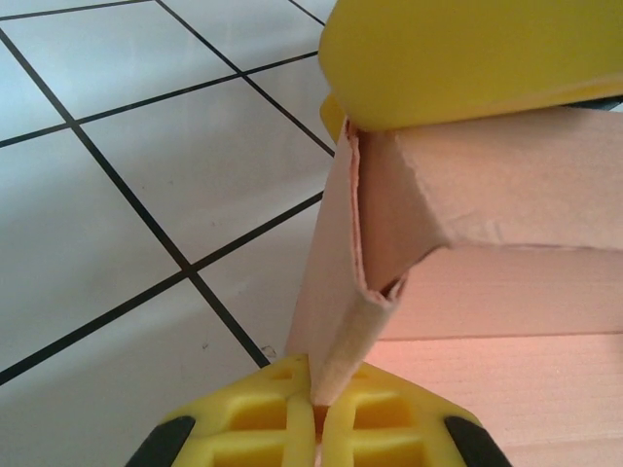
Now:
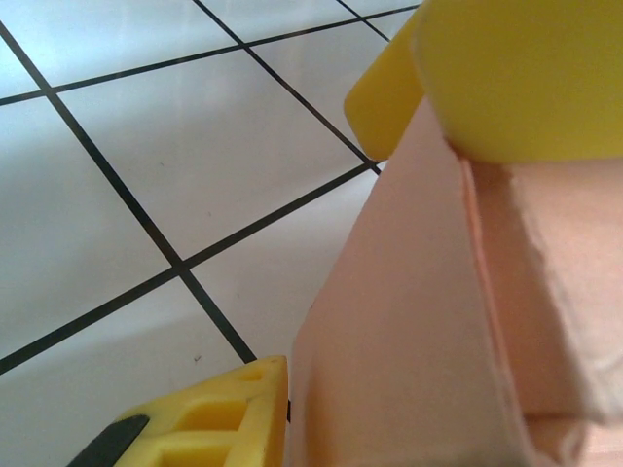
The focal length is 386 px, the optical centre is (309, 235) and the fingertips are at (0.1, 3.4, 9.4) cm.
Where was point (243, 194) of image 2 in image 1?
[245, 204]
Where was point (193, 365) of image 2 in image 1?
[201, 353]
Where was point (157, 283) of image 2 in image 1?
[168, 285]
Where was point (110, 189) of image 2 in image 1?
[127, 205]
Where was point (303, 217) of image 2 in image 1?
[297, 222]
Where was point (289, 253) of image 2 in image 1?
[286, 254]
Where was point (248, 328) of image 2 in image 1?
[250, 320]
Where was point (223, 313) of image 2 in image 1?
[227, 309]
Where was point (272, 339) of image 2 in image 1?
[271, 328]
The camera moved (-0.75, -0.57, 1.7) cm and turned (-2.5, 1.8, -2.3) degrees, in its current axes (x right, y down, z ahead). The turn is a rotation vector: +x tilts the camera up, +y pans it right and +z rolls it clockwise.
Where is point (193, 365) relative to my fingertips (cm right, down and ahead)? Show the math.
Same point in image 1: (201, 353)
Lens distortion: small
Without the rotation = (201, 353) rotated by (2.5, -1.8, 2.3) degrees = (185, 331)
Disparity in y = 331 - 365 = -34 px
Pixels from centre = 331 - 235 = 96 px
Depth = (focal length × move down - pixels from centre × move ahead) / disparity = (386 × (-0.57) - 96 × 1.7) / (-34) = (-220.02 - 163.2) / (-34) = -383.22 / (-34) = 11.3 cm
Right of the camera = (x - centre x) × depth / focal length = (193 - 309) × 11.3 / 386 = -3.4 cm
Down from the camera = (y - centre y) × depth / focal length = (365 - 235) × 11.3 / 386 = 3.8 cm
From the fingertips = (right, down, depth) - fingertips = (-3.4, 3.8, 11.3) - (0.1, 3.4, 9.4) = (-3.5, 0.4, 1.9) cm
If I closed now, would that point be between the fingertips? no
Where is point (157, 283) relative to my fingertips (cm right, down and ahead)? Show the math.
Same point in image 1: (168, 285)
Lens distortion: small
Without the rotation = (168, 285) rotated by (2.5, -1.8, 2.3) degrees = (153, 262)
Disparity in y = 262 - 283 = -21 px
Pixels from centre = 262 - 235 = 27 px
Depth = (focal length × move down - pixels from centre × move ahead) / disparity = (386 × (-0.57) - 27 × 1.7) / (-21) = (-220.02 - 45.9) / (-21) = -265.92 / (-21) = 12.7 cm
Right of the camera = (x - centre x) × depth / focal length = (157 - 309) × 12.7 / 386 = -5.0 cm
Down from the camera = (y - centre y) × depth / focal length = (283 - 235) × 12.7 / 386 = 1.6 cm
From the fingertips = (right, down, depth) - fingertips = (-5.0, 1.6, 12.7) - (0.1, 3.4, 9.4) = (-5.1, -1.8, 3.3) cm
If I closed now, would that point be between the fingertips? no
